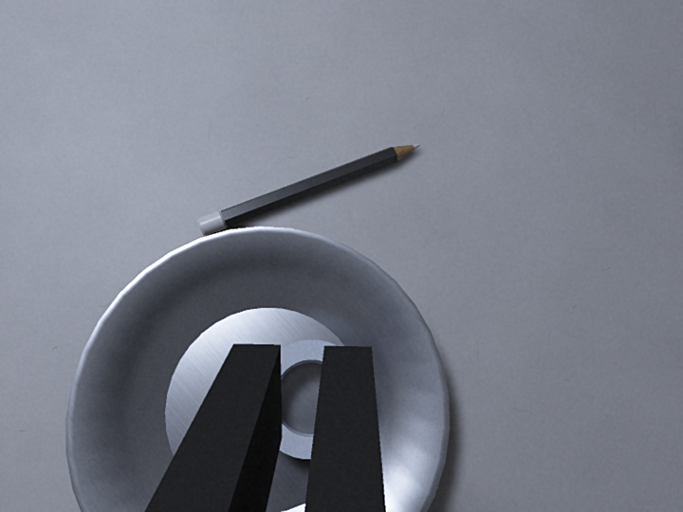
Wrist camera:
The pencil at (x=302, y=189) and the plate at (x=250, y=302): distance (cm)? about 6.3 centimetres
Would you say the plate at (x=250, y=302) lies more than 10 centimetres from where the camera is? yep
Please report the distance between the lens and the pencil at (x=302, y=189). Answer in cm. about 25.8 centimetres
